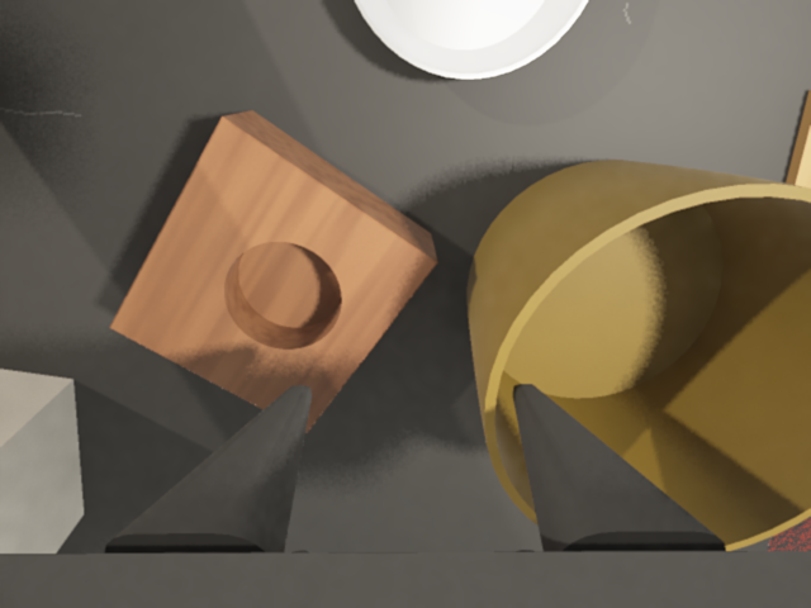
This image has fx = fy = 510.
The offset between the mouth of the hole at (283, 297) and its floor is 1.5 centimetres.
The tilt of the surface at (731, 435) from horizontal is 86°.
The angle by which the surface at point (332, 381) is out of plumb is 90°.
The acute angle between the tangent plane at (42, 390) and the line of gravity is 0°.
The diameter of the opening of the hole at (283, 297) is 3.5 centimetres.
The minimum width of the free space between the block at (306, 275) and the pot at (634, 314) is 1.5 centimetres.
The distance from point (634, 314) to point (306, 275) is 11.8 centimetres.
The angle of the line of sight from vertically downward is 24°.
